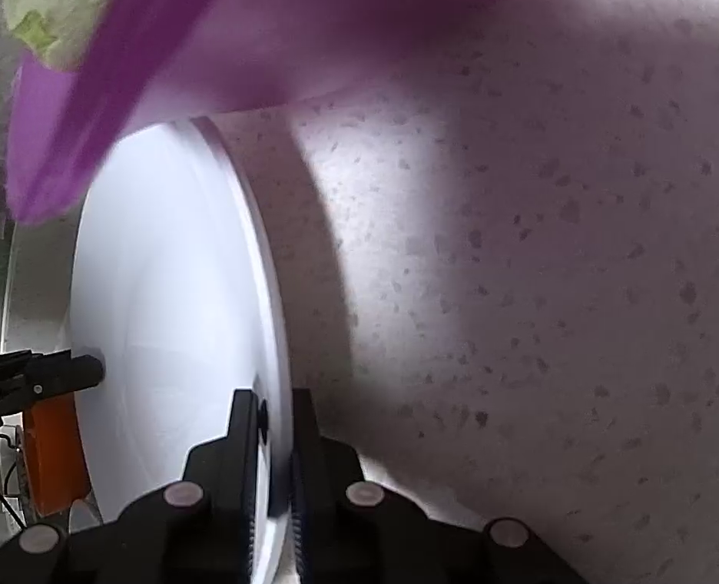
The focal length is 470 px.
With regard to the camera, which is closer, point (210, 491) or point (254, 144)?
point (210, 491)

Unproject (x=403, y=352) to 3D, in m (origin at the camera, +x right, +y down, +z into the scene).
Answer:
(0.011, 0.014, 0.111)

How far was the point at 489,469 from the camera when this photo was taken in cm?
9.3

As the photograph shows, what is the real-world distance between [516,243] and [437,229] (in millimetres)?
20

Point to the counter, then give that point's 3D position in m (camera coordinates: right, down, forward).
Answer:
(611,290), at (0.047, 0.000, 0.077)

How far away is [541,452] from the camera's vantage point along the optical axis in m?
0.085

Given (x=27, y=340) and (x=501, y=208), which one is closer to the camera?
(x=501, y=208)

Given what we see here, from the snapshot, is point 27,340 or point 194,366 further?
point 27,340

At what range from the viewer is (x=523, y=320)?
0.090 metres

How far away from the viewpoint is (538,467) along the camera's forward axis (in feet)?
0.279

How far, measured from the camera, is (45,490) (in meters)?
0.240

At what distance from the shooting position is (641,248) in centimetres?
7.3

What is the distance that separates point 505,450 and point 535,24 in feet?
0.292

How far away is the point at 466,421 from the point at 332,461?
3.0 centimetres

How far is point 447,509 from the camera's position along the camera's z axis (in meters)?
0.099

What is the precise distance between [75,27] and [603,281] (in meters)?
0.116

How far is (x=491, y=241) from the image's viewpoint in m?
0.096

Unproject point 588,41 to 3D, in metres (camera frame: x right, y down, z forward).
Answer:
(0.049, -0.049, 0.077)
